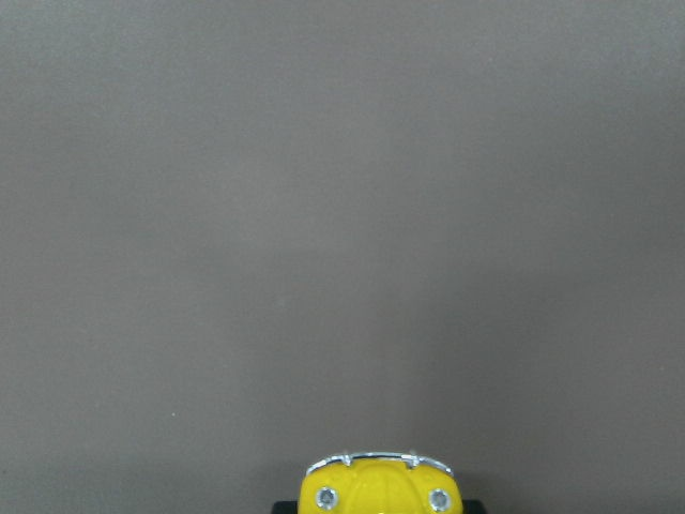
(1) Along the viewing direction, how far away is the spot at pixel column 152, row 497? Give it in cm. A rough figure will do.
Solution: 21
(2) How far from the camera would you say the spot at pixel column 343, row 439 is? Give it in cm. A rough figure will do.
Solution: 21
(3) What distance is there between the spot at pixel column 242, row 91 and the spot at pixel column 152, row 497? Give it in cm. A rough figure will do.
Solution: 17
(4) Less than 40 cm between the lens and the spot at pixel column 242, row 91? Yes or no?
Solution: yes
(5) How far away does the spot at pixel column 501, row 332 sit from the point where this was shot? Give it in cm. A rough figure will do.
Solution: 21
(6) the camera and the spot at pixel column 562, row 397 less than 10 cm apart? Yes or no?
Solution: no
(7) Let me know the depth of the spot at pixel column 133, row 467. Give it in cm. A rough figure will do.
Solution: 21
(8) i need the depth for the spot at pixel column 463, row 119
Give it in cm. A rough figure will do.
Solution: 20
